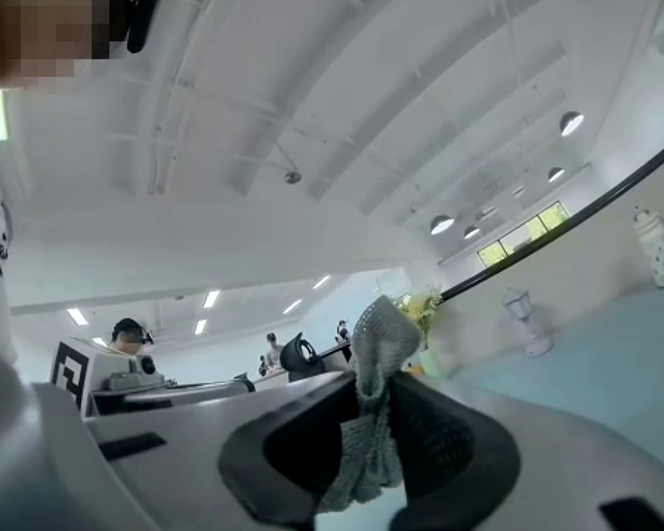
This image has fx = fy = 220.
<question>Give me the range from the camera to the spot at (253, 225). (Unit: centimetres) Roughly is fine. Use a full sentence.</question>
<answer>Looking through the camera, the spot at (253, 225) is about 321 centimetres away.</answer>
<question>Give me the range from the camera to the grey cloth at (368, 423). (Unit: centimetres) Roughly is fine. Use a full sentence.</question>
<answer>Looking through the camera, the grey cloth at (368, 423) is about 9 centimetres away.</answer>
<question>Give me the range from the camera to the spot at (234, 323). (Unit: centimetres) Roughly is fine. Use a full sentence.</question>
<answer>Looking through the camera, the spot at (234, 323) is about 568 centimetres away.</answer>
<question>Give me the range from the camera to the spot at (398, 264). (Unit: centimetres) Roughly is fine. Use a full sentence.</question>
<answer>Looking through the camera, the spot at (398, 264) is about 513 centimetres away.</answer>
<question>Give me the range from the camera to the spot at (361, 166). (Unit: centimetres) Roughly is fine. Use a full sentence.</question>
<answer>Looking through the camera, the spot at (361, 166) is about 370 centimetres away.</answer>
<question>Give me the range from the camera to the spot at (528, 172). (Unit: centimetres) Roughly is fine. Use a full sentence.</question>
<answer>Looking through the camera, the spot at (528, 172) is about 397 centimetres away.</answer>
